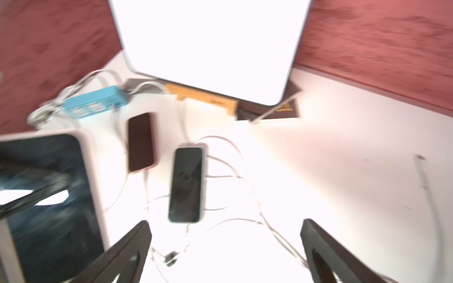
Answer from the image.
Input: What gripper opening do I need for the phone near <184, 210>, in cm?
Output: roughly 7.1 cm
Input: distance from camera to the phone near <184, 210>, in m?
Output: roughly 0.323 m
